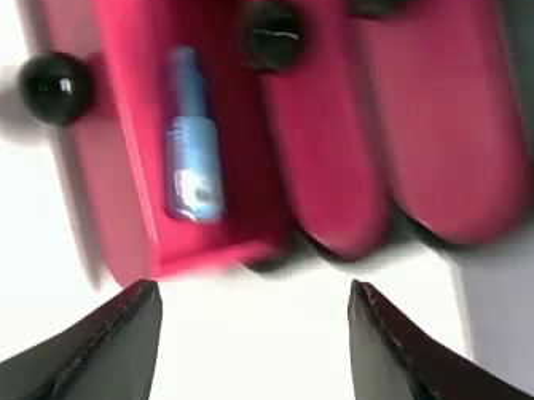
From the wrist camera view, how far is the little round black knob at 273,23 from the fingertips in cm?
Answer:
12.9
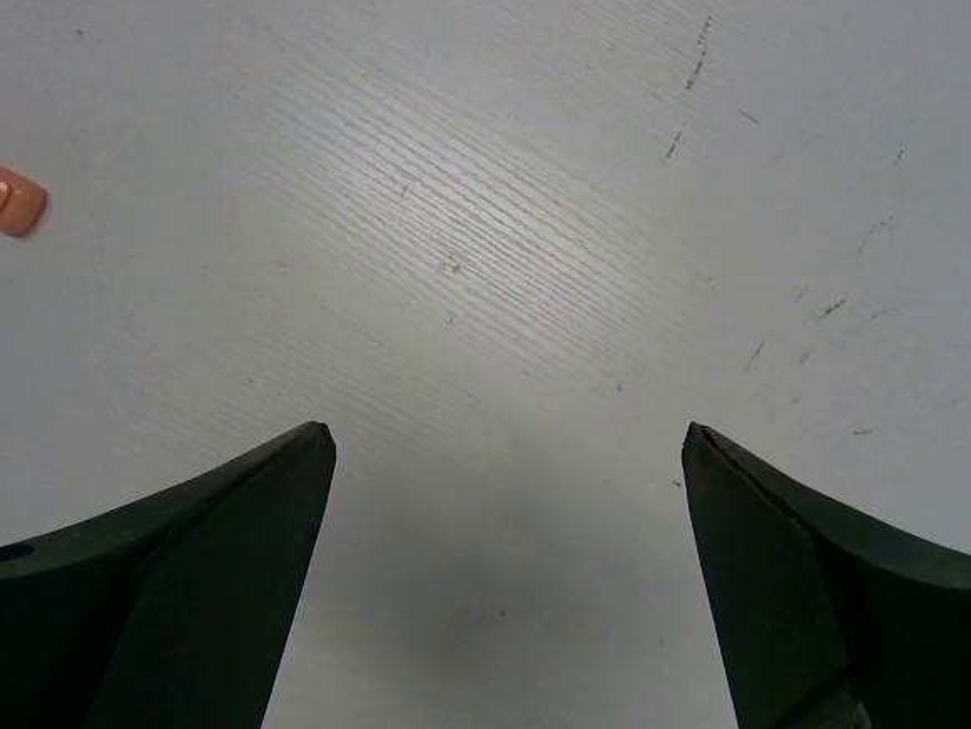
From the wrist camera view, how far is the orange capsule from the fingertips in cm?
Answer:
25.1
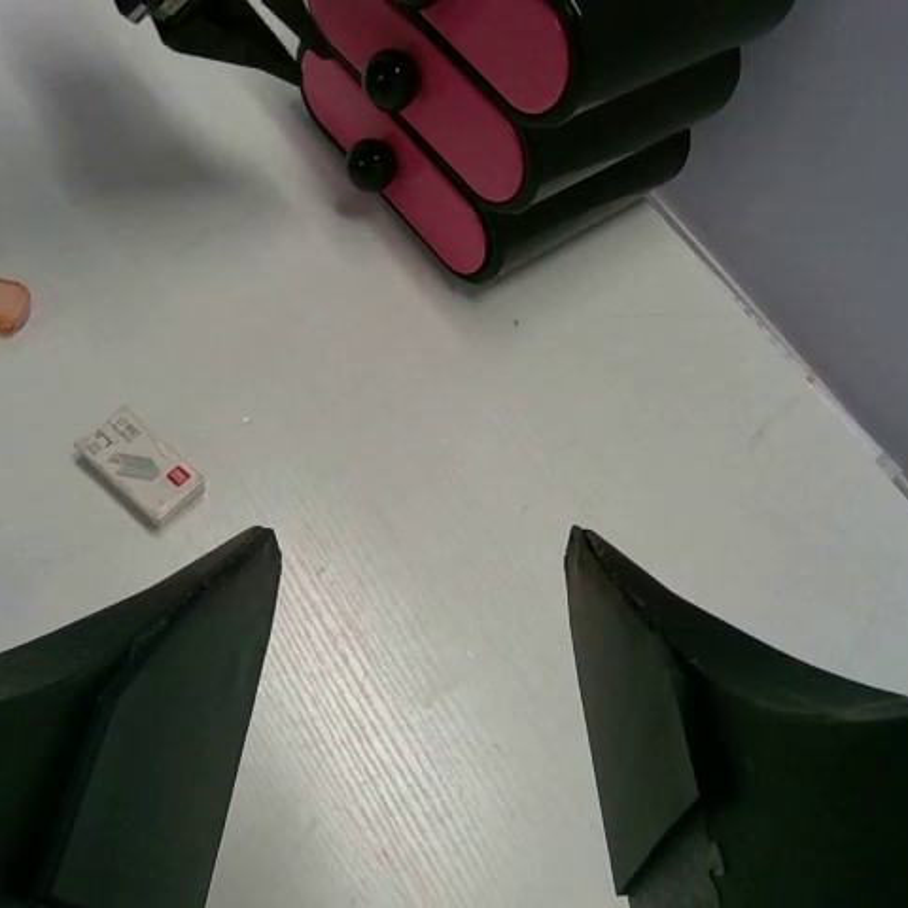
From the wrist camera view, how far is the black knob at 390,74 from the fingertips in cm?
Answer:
33.1
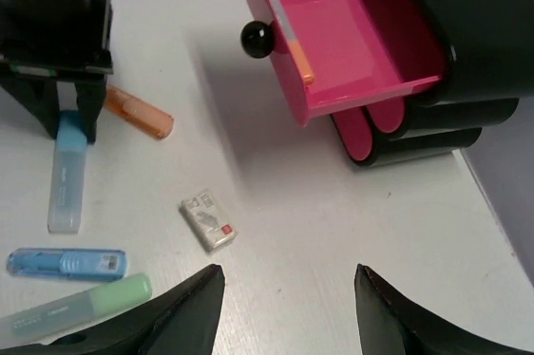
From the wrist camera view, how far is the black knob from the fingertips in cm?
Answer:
25.7
